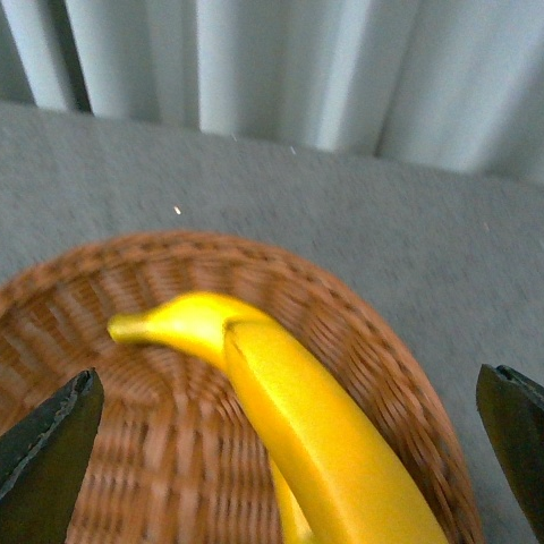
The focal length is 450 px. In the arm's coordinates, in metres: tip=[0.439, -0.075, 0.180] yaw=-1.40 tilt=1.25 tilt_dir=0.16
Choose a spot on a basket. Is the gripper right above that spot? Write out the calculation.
Basket: pixel (178, 473)
Going straight down, the gripper lands at: (244, 533)
Gap right in the image ≈ -0.033 m
Gap up in the image ≈ 0.027 m
Image right, in the arm's axes = (cos(yaw), sin(yaw)) = (cos(-1.40), sin(-1.40)) = (0.170, -0.985)
Image up, in the arm's axes = (-sin(yaw), cos(yaw)) = (0.985, 0.170)
Move = gap right × image right + gap up × image up = -0.033 × (0.170, -0.985) + 0.027 × (0.985, 0.170) = (0.021, 0.037) m
Goal = tip + move = (0.439, -0.075) + (0.021, 0.037) = (0.460, -0.038) m
Distance to move = √(0.021² + 0.037²) = 0.043 m
Lined up (within 0.02 m)? 0.043 ≥ 0.02, so no
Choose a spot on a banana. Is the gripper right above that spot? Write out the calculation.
Banana: pixel (345, 490)
Going straight down, the gripper lands at: (244, 533)
Gap right in the image ≈ 0.031 m
Gap up in the image ≈ -0.003 m
Image right, in the arm's axes = (cos(yaw), sin(yaw)) = (cos(-1.40), sin(-1.40)) = (0.170, -0.985)
Image up, in the arm's axes = (-sin(yaw), cos(yaw)) = (0.985, 0.170)
Move = gap right × image right + gap up × image up = 0.031 × (0.170, -0.985) + (-0.003) × (0.985, 0.170) = (0.002, -0.031) m
Goal = tip + move = (0.439, -0.075) + (0.002, -0.031) = (0.441, -0.106) m
Distance to move = √(0.002² + (-0.031)²) = 0.031 m
Lined up (within 0.02 m)? 0.031 ≥ 0.02, so no
